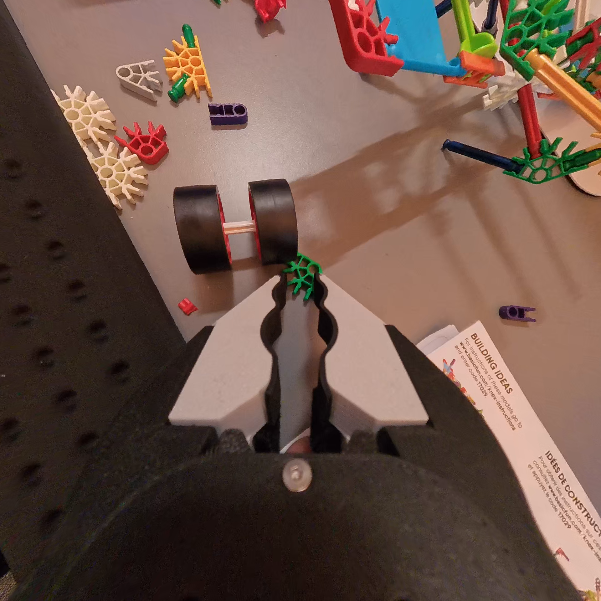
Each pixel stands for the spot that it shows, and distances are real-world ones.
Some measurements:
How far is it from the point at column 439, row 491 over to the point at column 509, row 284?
The distance of the point at column 439, row 491 from the point at column 509, row 284 is about 190 mm.
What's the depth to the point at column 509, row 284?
The distance between the camera and the point at column 509, row 284 comes out to 182 mm.
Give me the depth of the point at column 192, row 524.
The point at column 192, row 524 lies at roughly 43 mm from the camera.
